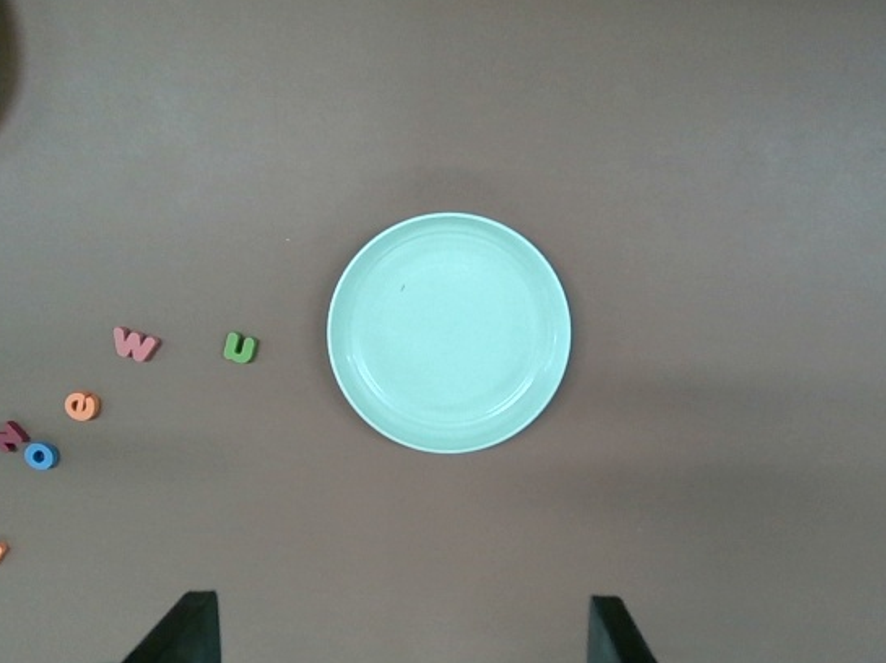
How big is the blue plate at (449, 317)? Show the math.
Real size ~ 19.8 cm
Edges: (327, 333), (569, 333)
Apparent size = 569 - 327 = 242 px
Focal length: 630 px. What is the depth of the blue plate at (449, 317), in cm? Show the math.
Depth = focal length * real size / apparent size = 630 * 19.8 / 242 = 51.5 cm
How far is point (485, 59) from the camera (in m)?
0.49
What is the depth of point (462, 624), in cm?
60.4
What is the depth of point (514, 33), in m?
0.49
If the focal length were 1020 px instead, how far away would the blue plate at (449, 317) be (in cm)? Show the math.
Depth = focal length * real size / apparent size = 1020 * 19.8 / 242 = 83.5 cm
